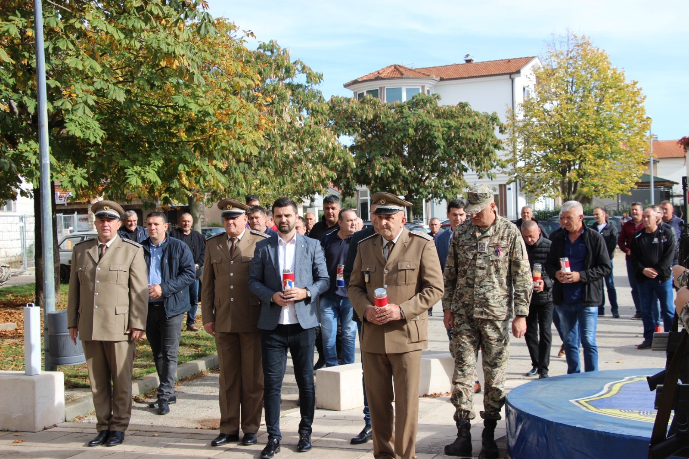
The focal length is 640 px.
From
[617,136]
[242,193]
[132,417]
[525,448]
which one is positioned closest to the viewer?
[525,448]

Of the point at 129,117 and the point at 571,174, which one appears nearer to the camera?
the point at 129,117

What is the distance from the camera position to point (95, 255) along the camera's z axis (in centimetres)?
611

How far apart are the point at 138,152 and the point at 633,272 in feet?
30.5

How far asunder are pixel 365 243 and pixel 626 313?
9.36m

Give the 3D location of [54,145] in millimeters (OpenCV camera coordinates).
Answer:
(-5252, -1522, 11531)

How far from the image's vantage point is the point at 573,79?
120ft

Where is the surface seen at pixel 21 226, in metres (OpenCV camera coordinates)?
(-13.19, -0.13, 26.06)

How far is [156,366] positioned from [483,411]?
382cm

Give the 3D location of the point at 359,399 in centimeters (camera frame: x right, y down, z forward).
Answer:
(16, 180, 676)

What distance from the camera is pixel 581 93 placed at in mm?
36250

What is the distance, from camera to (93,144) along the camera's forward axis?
12.0 m

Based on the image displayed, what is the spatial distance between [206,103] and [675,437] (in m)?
10.5

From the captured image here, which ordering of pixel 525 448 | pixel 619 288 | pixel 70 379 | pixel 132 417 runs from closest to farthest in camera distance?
pixel 525 448 < pixel 132 417 < pixel 70 379 < pixel 619 288

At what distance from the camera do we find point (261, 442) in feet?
18.8

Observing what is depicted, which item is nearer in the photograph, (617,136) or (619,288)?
(619,288)

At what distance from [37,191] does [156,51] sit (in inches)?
174

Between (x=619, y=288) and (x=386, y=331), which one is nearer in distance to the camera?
(x=386, y=331)

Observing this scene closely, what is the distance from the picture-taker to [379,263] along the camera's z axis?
5039 mm

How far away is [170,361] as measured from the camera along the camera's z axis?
22.8 ft

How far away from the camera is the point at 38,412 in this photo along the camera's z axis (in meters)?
6.38

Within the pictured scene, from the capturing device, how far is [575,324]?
7.01 metres

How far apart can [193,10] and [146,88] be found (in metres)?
2.98
